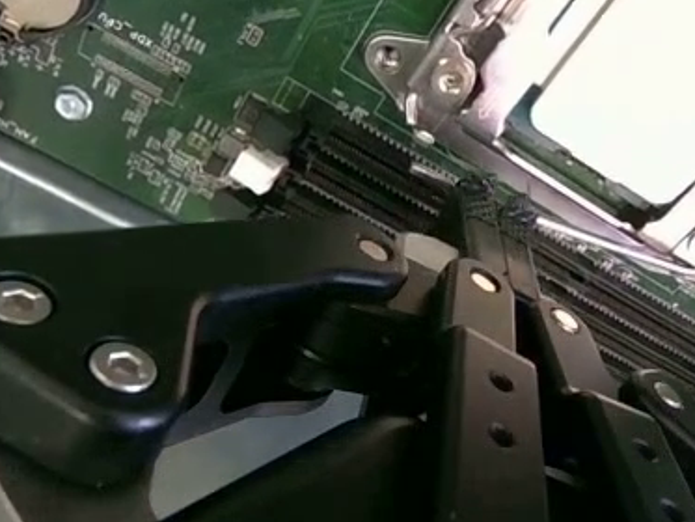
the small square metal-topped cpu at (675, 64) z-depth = 136 mm
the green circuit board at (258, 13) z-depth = 150 mm
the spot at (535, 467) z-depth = 78 mm
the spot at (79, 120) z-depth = 169 mm
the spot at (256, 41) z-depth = 154 mm
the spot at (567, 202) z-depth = 163 mm
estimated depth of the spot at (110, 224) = 175 mm
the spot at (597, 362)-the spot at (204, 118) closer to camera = the spot at (597, 362)
